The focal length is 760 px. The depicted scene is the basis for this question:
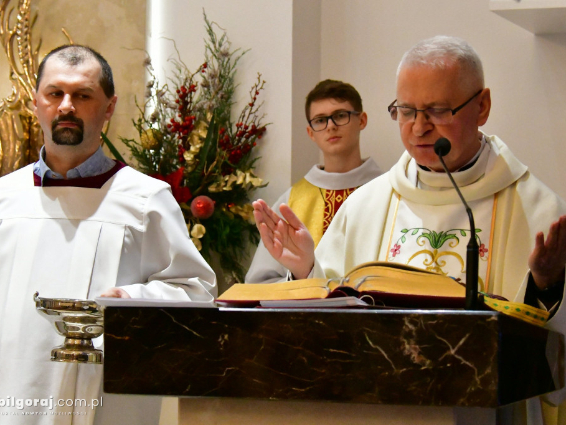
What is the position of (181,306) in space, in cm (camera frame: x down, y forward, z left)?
(19, 149, 20)

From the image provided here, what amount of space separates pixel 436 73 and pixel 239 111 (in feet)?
7.46

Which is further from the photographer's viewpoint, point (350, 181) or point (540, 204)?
point (350, 181)

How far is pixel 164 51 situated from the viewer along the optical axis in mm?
4868

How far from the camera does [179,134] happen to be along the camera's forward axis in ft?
14.4

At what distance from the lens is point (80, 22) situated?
16.2 ft

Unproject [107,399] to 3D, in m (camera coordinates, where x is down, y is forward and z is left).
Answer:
(0.67, 2.74, 0.63)

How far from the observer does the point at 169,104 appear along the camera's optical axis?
4533 mm

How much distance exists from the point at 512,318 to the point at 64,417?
184cm

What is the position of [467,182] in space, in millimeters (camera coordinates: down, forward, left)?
(-104, 2606, -635)

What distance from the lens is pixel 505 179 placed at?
2581mm

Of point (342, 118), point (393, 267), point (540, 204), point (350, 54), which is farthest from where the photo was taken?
point (350, 54)

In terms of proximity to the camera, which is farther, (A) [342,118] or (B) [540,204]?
(A) [342,118]

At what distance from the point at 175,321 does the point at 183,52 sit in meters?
3.55

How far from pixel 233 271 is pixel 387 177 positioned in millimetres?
1764

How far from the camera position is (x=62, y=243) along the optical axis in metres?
2.88

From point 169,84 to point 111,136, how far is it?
513 millimetres

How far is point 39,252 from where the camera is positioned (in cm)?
285

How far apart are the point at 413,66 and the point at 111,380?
1496 millimetres

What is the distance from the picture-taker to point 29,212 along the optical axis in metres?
2.94

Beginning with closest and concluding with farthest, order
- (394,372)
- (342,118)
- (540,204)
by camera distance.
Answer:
(394,372) → (540,204) → (342,118)

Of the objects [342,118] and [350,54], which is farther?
[350,54]

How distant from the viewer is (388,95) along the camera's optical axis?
15.8 feet
